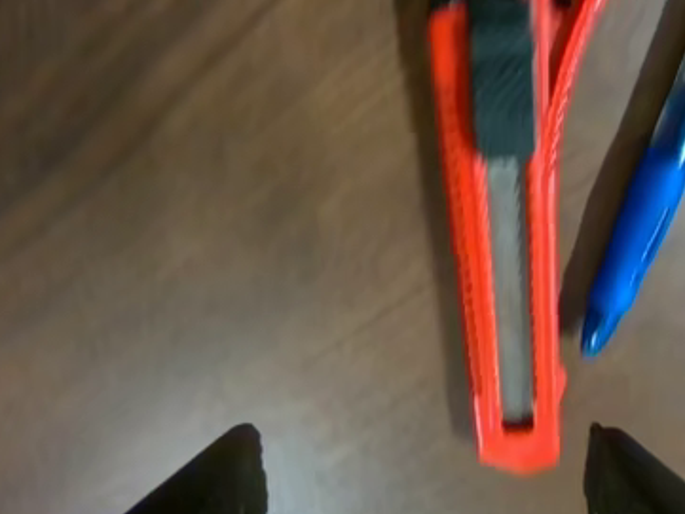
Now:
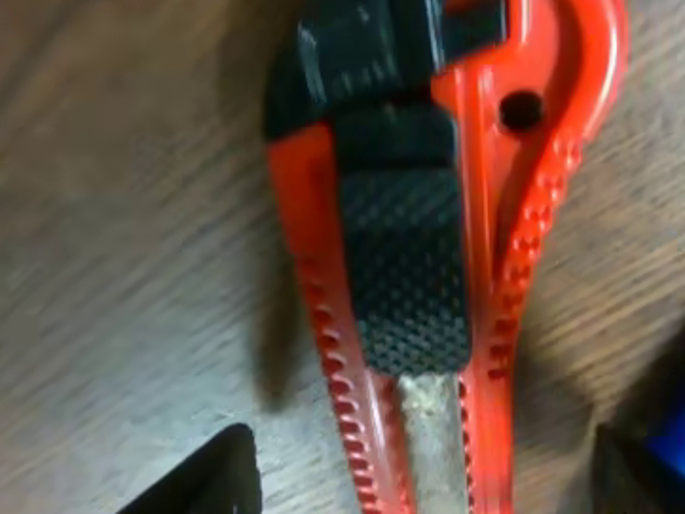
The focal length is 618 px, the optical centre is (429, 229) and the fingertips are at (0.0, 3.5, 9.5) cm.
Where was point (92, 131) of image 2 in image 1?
[319, 22]
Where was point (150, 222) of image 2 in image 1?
[346, 80]
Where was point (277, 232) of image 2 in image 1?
[421, 82]
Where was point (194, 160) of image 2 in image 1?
[374, 38]
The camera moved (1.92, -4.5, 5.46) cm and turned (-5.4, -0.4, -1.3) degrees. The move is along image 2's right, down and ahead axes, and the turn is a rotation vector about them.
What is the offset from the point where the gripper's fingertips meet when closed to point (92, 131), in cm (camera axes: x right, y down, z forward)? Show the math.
Match in image 1: (319, 22)
Lens distortion: small
Corrected for the turn = (319, 22) rotated by (5.4, 0.4, 1.3) degrees = (325, -47)
Parallax in x = 325 - 92 = 233 px
Pixels from centre = 325 - 429 = -104 px
Depth = (focal length * move right - pixels from centre * move ahead) / parallax = (618 * 1.92 - (-104) * 5.46) / 233 = (1186.56 - (-567.84)) / 233 = 1754.4 / 233 = 7.5 cm
Right of the camera = (x - centre x) * depth / focal length = (92 - 429) * 7.5 / 618 = -4.1 cm
Down from the camera = (y - centre y) * depth / focal length = (131 - 229) * 7.5 / 618 = -1.2 cm
Offset = (right, down, depth) - fingertips = (-4.1, -1.2, 7.5) - (0.0, 3.5, 9.5) = (-4.1, -4.7, -2.0) cm
Between the fingers? no
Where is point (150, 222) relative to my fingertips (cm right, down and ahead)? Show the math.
Match in image 1: (346, 80)
Lens distortion: small
Corrected for the turn = (346, 80) rotated by (5.4, 0.4, 1.3) degrees = (352, 15)
Parallax in y = 15 - 222 = -207 px
Pixels from centre = 15 - 229 = -214 px
Depth = (focal length * move down - pixels from centre * move ahead) / parallax = (618 * (-4.5) - (-214) * 5.46) / (-207) = (-2781 - (-1168.44)) / (-207) = -1612.56 / (-207) = 7.8 cm
Right of the camera = (x - centre x) * depth / focal length = (150 - 429) * 7.8 / 618 = -3.5 cm
Down from the camera = (y - centre y) * depth / focal length = (222 - 229) * 7.8 / 618 = -0.1 cm
Offset = (right, down, depth) - fingertips = (-3.5, -0.1, 7.8) - (0.0, 3.5, 9.5) = (-3.5, -3.6, -1.7) cm
Between the fingers? no
